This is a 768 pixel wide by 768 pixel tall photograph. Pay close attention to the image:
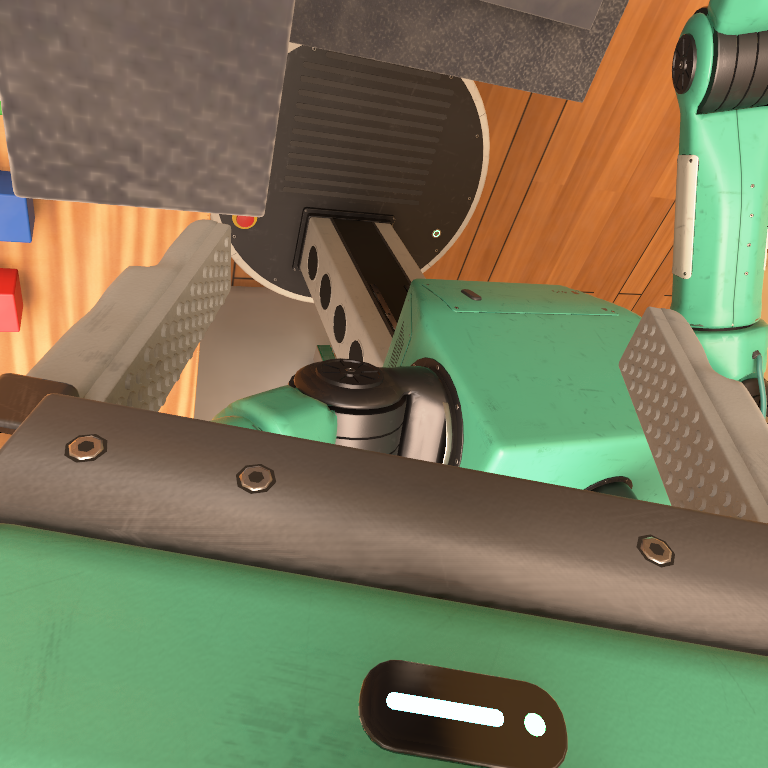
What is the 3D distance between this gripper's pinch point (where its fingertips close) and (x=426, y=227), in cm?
117.8

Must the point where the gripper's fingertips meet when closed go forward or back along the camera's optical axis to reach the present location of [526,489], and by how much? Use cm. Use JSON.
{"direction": "back", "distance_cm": 8.3}

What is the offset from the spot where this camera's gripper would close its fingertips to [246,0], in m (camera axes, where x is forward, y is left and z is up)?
(0.032, 0.058, 0.101)

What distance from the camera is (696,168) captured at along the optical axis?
25.63 inches

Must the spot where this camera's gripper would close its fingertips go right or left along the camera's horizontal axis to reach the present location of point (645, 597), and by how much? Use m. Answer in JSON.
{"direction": "right", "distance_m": 0.017}

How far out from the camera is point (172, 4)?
0.619 feet

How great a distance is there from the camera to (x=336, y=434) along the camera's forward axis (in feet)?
1.644

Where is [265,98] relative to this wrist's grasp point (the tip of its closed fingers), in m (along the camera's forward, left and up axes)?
(0.054, 0.057, 0.080)

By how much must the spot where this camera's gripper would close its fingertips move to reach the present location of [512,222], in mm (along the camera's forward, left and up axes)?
(1549, -354, 439)

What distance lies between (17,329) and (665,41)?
159.1 centimetres

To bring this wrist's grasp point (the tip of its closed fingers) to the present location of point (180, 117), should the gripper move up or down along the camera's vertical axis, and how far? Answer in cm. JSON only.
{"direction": "up", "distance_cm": 7.1}

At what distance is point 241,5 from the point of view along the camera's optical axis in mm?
195

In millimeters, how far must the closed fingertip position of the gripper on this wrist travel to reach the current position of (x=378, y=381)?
362

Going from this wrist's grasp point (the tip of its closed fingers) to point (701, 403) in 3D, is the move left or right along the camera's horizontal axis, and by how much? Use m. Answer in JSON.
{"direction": "right", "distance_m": 0.053}

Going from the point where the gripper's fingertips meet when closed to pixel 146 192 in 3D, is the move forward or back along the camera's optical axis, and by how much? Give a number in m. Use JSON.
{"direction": "forward", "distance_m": 0.064}

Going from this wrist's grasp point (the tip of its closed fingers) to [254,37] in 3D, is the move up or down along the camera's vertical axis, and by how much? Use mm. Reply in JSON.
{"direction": "up", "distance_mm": 94}

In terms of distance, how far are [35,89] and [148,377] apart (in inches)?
5.47

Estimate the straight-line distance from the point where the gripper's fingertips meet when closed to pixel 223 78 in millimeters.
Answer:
117

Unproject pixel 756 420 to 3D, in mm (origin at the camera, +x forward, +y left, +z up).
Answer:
(124, -77, -8)

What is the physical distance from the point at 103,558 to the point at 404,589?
0.032 meters
